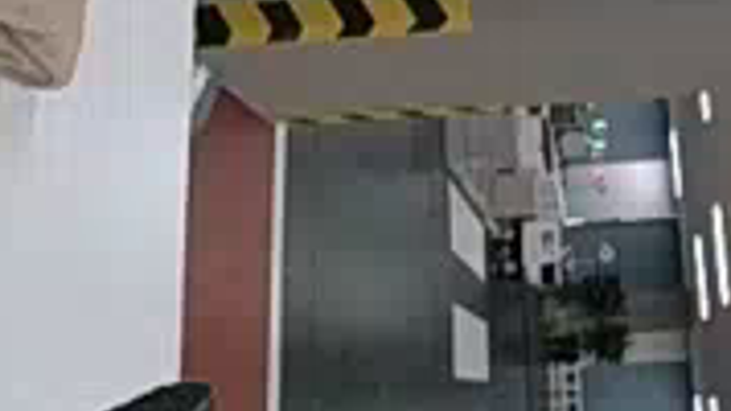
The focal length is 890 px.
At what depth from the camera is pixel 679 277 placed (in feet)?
37.531

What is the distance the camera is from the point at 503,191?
27.840ft

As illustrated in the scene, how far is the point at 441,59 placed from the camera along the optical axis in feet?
8.463

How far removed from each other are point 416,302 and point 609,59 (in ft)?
10.378

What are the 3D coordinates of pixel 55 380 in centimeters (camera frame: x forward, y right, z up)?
(50.7, -15.2, -8.8)

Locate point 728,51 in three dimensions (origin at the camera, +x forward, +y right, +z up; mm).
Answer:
(2454, 1062, 452)

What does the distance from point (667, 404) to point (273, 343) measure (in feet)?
30.289

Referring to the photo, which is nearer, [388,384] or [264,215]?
[264,215]

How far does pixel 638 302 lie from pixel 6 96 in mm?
11770

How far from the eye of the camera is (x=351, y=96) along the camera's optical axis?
9.467ft

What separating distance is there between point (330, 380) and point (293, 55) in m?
1.679

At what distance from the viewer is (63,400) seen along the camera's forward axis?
511mm

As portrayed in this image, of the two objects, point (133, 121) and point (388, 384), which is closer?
point (133, 121)

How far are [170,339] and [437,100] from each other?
237.1 centimetres

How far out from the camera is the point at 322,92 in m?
2.863

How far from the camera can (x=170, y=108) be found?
0.638 metres

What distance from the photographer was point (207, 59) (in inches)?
102.80

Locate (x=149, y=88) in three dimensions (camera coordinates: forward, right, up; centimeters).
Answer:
(61.1, -13.3, 7.6)

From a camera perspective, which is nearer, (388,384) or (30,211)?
(30,211)

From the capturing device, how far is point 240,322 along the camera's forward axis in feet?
9.675

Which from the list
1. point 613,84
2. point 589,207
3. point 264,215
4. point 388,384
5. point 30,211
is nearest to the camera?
point 30,211

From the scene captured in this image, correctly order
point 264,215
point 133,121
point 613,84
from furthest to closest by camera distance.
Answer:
point 264,215 → point 613,84 → point 133,121

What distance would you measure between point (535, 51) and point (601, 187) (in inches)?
385.46
